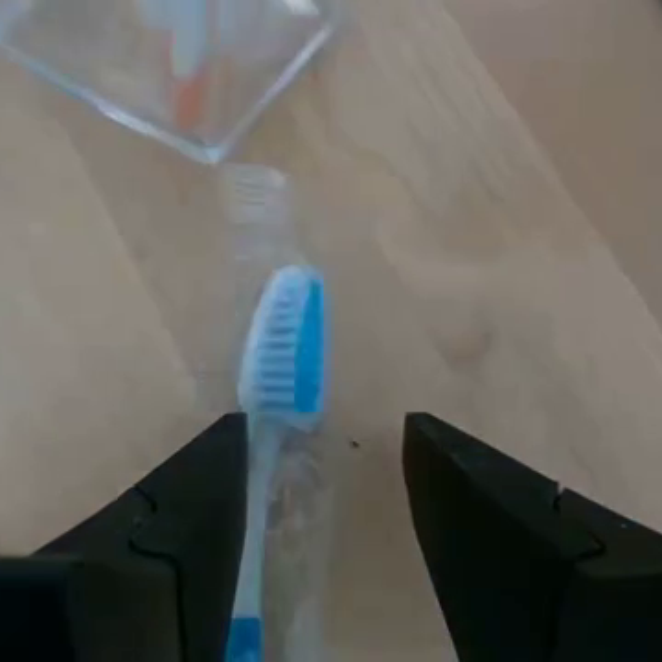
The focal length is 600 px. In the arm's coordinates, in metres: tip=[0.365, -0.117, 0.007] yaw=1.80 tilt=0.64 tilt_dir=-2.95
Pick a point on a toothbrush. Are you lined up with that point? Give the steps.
Toothbrush: pixel (284, 365)
Going straight down, the gripper lands at: (320, 439)
Offset right in the image ≈ -0.007 m
Offset up in the image ≈ 0.012 m
Image right, in the arm's axes = (cos(yaw), sin(yaw)) = (cos(1.80), sin(1.80)) = (-0.227, 0.974)
Image up, in the arm's axes = (-sin(yaw), cos(yaw)) = (-0.974, -0.227)
Move = offset right × image right + offset up × image up = -0.007 × (-0.227, 0.974) + 0.012 × (-0.974, -0.227) = (-0.010, -0.010) m
Goal = tip + move = (0.365, -0.117) + (-0.010, -0.010) = (0.355, -0.127) m
Distance to move = √((-0.010)² + (-0.010)²) = 0.014 m
Lined up (within 0.02 m)? 0.014 < 0.02, so yes
